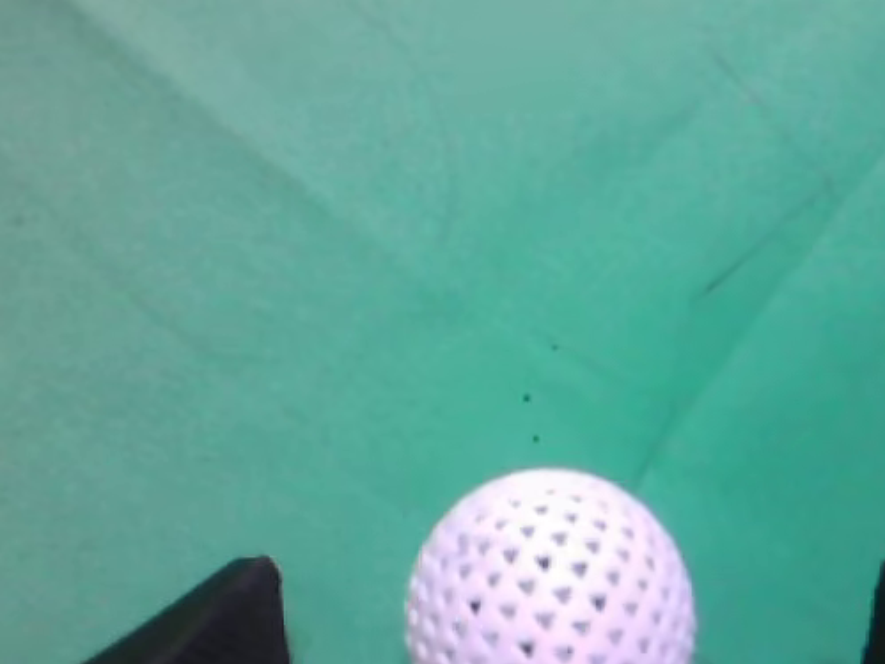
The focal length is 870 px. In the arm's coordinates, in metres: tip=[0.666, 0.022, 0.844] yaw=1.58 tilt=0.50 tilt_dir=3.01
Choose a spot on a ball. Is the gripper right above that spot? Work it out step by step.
Ball: at (552, 624)
Spot straight below the gripper: (584, 626)
Gap right in the picture ≈ -0.006 m
Gap up in the picture ≈ 0.002 m
Picture right, in the arm's axes = (cos(yaw), sin(yaw)) = (cos(1.58), sin(1.58)) = (-0.009, 1.000)
Picture up, in the arm's axes = (-sin(yaw), cos(yaw)) = (-1.000, -0.009)
Move = gap right * picture right + gap up * picture up = -0.006 * (-0.009, 1.000) + 0.002 * (-1.000, -0.009) = (-0.002, -0.006) m
Target = tip + move = (0.666, 0.022) + (-0.002, -0.006) = (0.664, 0.016) m
Distance to move = sqrt((-0.002)^2 + (-0.006)^2) = 0.006 m
Lined up (within 0.02 m)? 0.006 < 0.02, so yes
